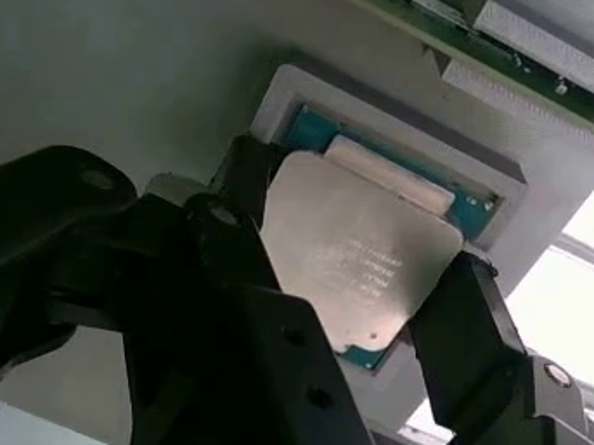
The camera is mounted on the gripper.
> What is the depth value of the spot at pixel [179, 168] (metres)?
Roughly 0.160 metres from the viewpoint.
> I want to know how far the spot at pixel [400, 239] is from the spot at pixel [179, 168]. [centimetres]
I get 5.4 centimetres.
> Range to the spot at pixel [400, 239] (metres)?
Around 0.147 metres.
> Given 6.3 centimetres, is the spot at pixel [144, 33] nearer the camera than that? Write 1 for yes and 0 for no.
0
